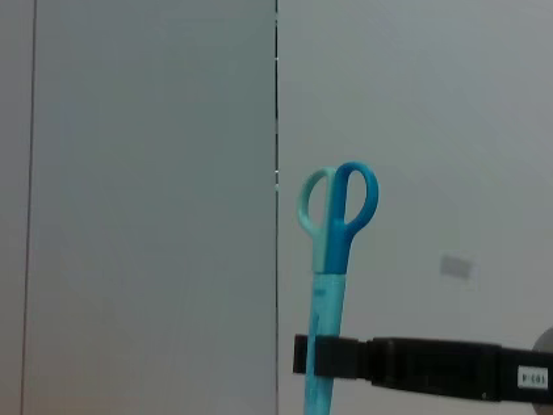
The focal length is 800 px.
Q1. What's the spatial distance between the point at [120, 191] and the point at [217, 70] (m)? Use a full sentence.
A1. A string stretched from the point at [120, 191] to the point at [217, 70] would measure 0.207 metres.

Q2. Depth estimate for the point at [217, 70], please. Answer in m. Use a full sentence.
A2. In camera coordinates, the point at [217, 70] has a depth of 0.801 metres.

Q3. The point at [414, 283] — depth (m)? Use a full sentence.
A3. The range from the camera to the point at [414, 283] is 0.856 metres.

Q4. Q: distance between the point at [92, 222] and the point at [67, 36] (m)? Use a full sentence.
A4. Measured in 3D, the distance from the point at [92, 222] to the point at [67, 36] is 0.145 metres.

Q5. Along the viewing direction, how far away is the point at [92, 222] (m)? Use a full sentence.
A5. From the lens, the point at [92, 222] is about 0.618 metres away.

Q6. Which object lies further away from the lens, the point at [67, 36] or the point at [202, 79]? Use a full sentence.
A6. Checking the point at [67, 36] against the point at [202, 79], the farther from the camera turns out to be the point at [202, 79].

